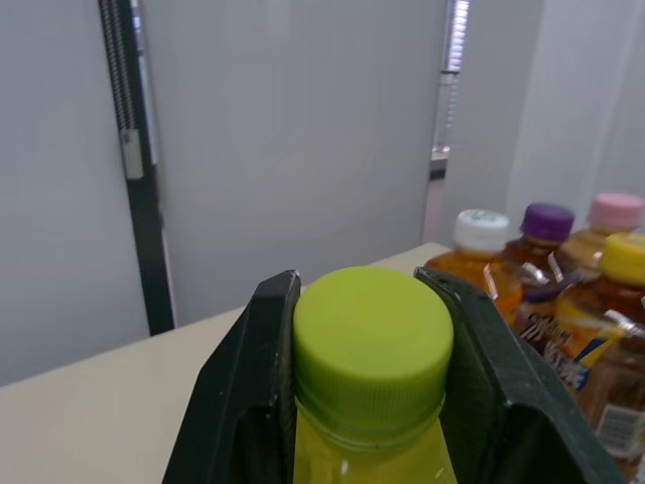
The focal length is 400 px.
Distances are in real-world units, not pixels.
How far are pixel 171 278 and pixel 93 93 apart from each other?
1.142ft

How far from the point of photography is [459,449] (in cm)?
7.0

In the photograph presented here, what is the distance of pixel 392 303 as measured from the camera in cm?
7.9

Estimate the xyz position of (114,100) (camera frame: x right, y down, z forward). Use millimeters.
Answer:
(-317, -214, 583)

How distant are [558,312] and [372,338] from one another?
8.31 inches

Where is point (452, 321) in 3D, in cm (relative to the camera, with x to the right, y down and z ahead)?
(2.4, 1.5, 7.5)

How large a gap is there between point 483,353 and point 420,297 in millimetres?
19

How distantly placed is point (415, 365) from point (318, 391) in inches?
0.71

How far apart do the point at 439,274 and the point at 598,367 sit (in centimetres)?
18.1

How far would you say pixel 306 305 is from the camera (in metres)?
0.079

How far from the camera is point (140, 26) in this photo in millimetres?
566

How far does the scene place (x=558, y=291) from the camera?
248 millimetres

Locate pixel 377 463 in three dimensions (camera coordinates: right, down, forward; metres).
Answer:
(0.010, 0.043, 0.077)

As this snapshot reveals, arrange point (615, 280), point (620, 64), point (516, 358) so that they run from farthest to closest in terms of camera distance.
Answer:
1. point (620, 64)
2. point (615, 280)
3. point (516, 358)

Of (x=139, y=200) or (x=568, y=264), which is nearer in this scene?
(x=568, y=264)

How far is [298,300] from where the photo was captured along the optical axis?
0.265 ft

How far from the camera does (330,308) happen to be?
0.078m

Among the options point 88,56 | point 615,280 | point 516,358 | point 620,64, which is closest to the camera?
point 516,358

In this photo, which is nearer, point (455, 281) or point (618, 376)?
point (455, 281)

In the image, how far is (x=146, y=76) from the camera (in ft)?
1.953

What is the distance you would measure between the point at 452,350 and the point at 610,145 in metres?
1.160

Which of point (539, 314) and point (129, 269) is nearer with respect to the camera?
point (539, 314)

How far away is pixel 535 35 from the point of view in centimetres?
78.7
